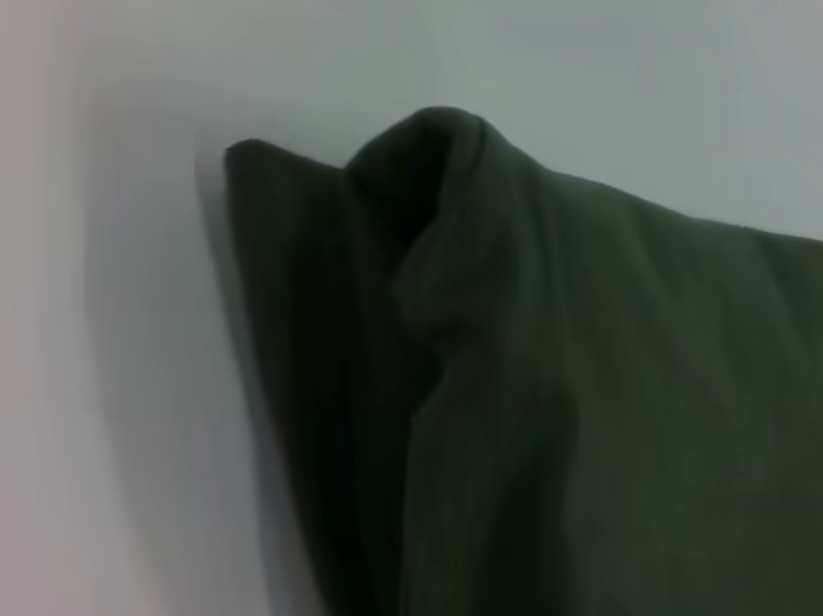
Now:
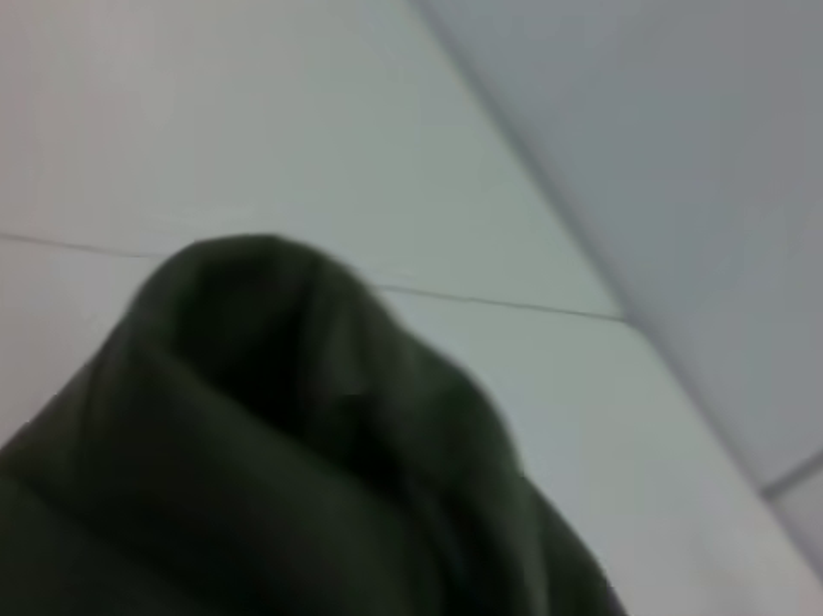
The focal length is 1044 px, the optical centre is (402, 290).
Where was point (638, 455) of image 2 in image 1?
out of view
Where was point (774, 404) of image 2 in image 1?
out of view
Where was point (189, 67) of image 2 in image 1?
out of view
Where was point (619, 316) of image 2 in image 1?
out of view
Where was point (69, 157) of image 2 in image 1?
out of view
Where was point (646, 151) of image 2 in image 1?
out of view
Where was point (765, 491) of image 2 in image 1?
out of view
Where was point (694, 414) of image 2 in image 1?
out of view
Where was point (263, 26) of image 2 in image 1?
out of view
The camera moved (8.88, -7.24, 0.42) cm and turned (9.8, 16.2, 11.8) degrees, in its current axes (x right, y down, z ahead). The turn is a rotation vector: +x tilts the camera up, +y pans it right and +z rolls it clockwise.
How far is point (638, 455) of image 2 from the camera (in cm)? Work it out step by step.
Same point in image 1: out of view, so can't triangulate
Estimated depth ≈ 70.3 cm
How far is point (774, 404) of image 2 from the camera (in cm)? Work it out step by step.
Same point in image 1: out of view, so can't triangulate
Estimated depth ≈ 82.1 cm
